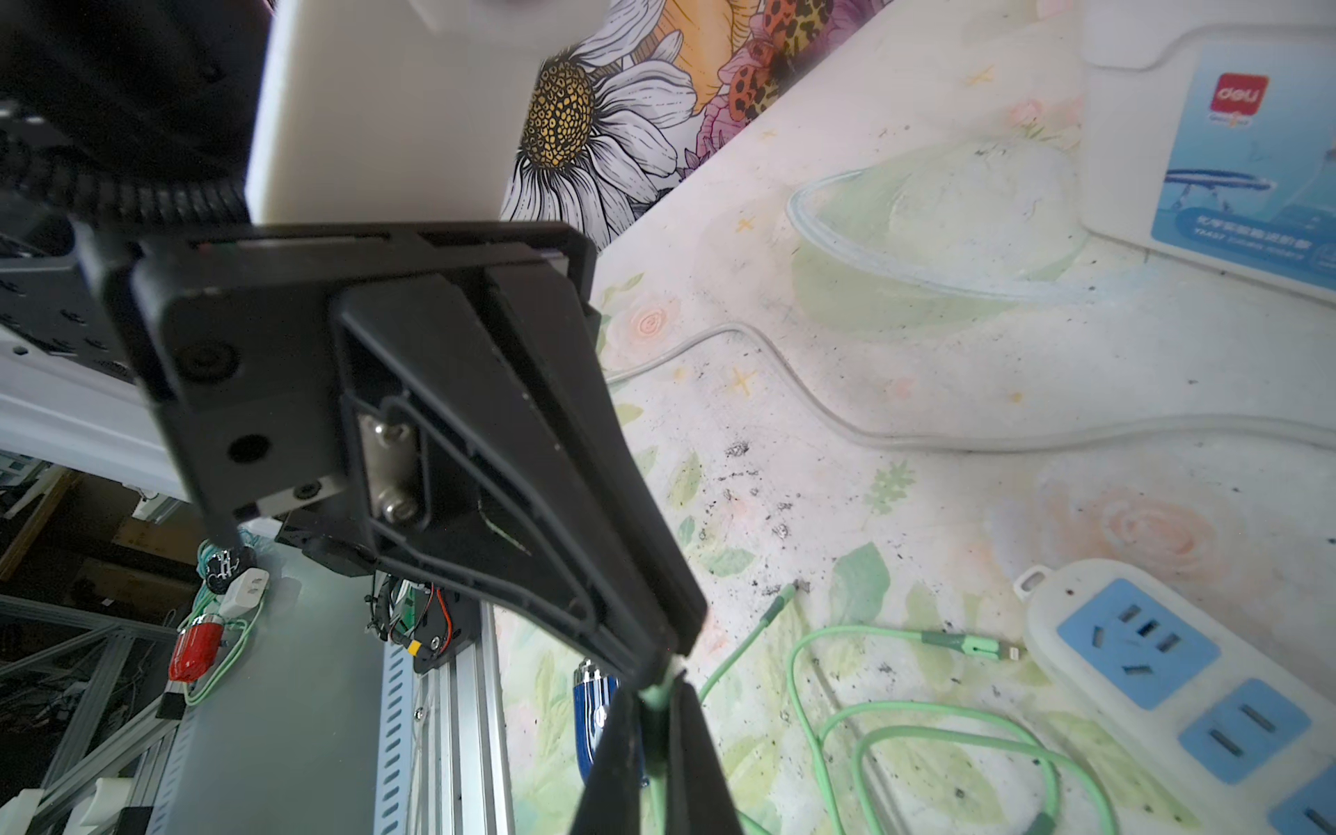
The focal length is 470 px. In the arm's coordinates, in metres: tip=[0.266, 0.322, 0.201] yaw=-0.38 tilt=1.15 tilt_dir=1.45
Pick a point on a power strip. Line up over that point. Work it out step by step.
Power strip: at (1176, 682)
Spot straight below the gripper: (853, 758)
Gap right in the image ≈ 0.124 m
Gap up in the image ≈ 0.018 m
Image right, in the arm's axes = (cos(yaw), sin(yaw)) = (cos(-0.38), sin(-0.38)) = (0.929, -0.371)
Image up, in the arm's axes = (-sin(yaw), cos(yaw)) = (0.371, 0.929)
Move = gap right × image right + gap up × image up = 0.124 × (0.929, -0.371) + 0.018 × (0.371, 0.929) = (0.122, -0.029) m
Goal = tip + move = (0.266, 0.322) + (0.122, -0.029) = (0.388, 0.293) m
Length of the move = √(0.122² + (-0.029)²) = 0.125 m
Lined up already (within 0.02 m)? 0.125 ≥ 0.02, so no
